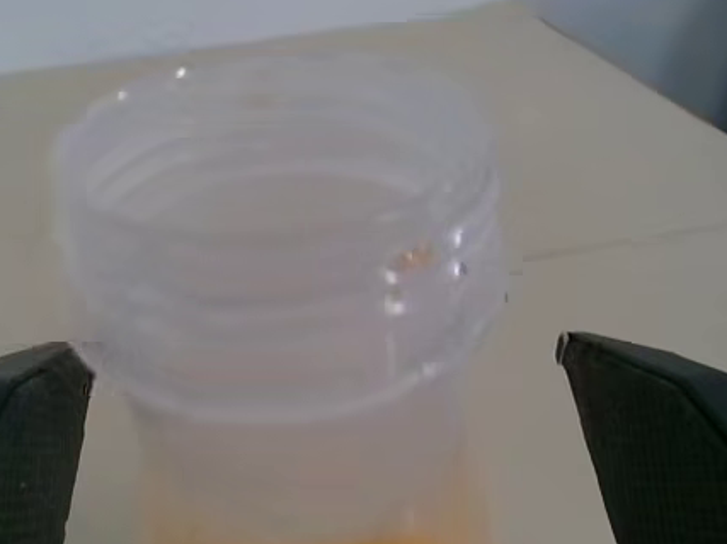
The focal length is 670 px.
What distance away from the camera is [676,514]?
7.6 cm

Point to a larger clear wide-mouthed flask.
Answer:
(280, 271)

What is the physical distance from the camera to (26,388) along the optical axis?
71 millimetres

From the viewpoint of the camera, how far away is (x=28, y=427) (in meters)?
0.071

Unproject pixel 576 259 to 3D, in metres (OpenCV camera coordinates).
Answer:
(0.088, -0.005, 0.291)

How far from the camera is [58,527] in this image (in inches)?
3.12

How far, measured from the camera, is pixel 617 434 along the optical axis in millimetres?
90

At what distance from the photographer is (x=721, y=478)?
7.0 centimetres

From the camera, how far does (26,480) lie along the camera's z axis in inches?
2.75

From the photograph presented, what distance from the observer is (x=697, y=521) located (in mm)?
73

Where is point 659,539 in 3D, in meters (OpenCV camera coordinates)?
(0.034, 0.031, 0.080)
